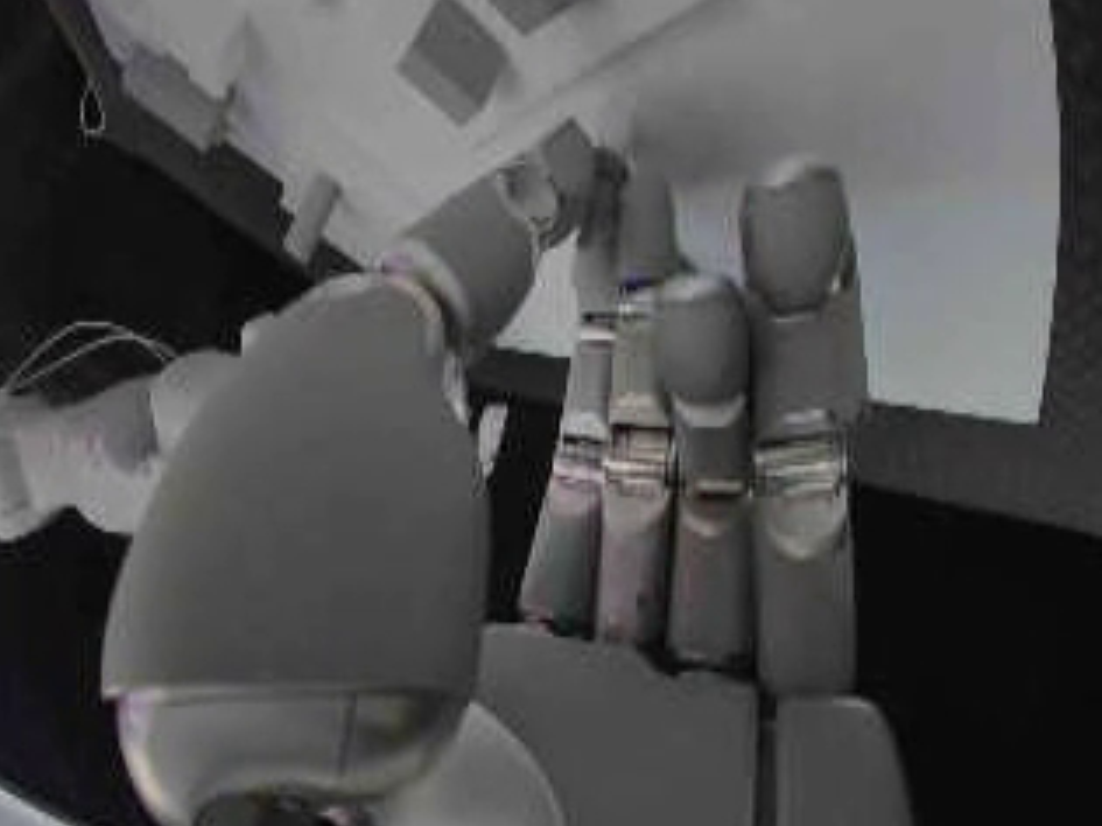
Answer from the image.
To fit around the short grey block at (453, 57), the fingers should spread 0.8 inches.
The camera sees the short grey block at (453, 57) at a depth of 3.9 inches.
